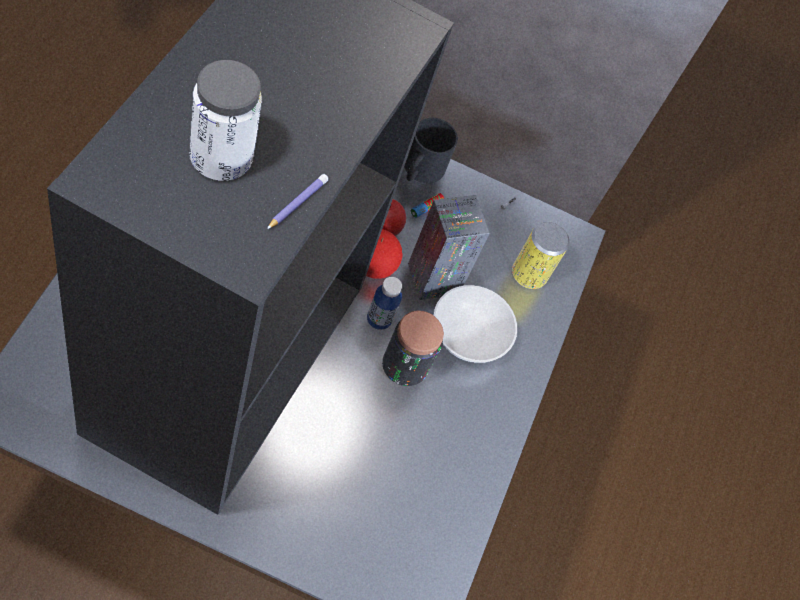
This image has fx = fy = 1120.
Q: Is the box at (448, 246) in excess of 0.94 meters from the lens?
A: yes
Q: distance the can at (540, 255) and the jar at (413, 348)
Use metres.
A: 0.30 meters
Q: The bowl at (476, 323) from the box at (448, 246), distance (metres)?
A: 0.19 meters
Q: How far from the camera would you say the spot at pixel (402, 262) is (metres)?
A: 1.93 meters
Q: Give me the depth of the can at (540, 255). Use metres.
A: 1.86 meters
